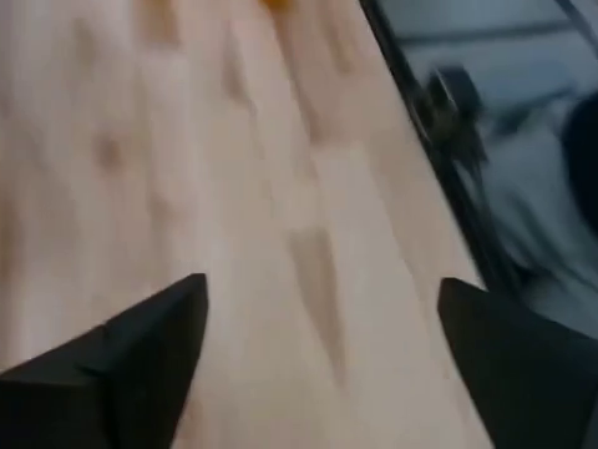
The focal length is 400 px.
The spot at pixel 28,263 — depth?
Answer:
26.3 cm
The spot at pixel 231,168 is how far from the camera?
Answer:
31.2 cm
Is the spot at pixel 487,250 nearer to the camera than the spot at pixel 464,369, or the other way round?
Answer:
The spot at pixel 464,369
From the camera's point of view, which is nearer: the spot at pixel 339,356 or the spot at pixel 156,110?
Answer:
The spot at pixel 339,356
